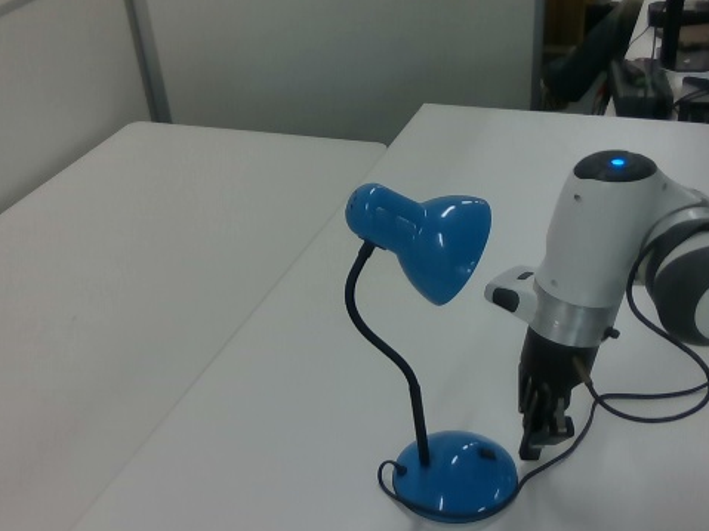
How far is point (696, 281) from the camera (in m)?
0.76
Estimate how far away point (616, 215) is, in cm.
79.6
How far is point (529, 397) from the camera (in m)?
0.97
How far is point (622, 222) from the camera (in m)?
0.80
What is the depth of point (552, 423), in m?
0.93
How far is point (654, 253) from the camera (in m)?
0.82
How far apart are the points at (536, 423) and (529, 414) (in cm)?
1.3
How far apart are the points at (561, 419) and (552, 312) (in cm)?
12.3
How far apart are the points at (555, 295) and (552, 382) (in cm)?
9.9
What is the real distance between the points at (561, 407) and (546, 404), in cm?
1.5
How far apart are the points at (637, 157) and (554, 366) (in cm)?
21.6
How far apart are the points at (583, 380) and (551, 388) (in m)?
0.03
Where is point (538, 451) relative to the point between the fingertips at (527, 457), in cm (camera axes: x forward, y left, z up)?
-2.2, -0.8, 0.9
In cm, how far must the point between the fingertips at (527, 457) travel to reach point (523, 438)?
3.0
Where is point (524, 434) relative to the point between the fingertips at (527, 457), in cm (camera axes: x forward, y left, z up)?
-2.0, 0.7, 2.9
